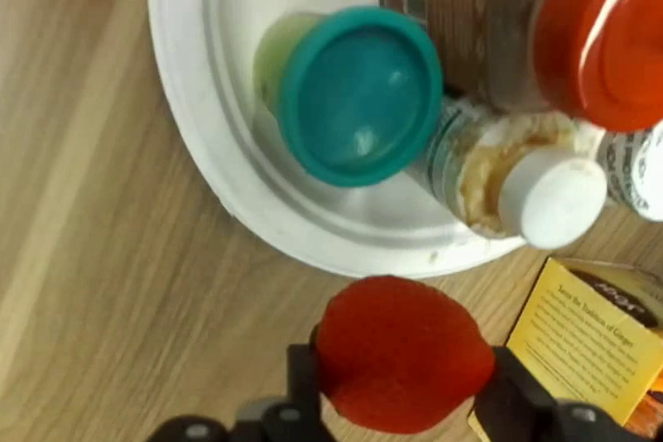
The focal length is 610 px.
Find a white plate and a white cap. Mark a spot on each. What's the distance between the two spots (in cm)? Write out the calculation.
White plate: pixel (370, 231), depth ≈ 25.4 cm
White cap: pixel (554, 189), depth ≈ 16.2 cm
Offset across the image ≈ 3.7 cm
Depth offset = 25.4 − 16.2 = 9.2 cm
Straight-line distance = √(offset across the image² + depth offset²) = √(3.7² + 9.2²) = 9.9 cm
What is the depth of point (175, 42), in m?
0.187
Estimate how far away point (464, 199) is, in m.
0.182
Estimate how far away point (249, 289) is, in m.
0.268
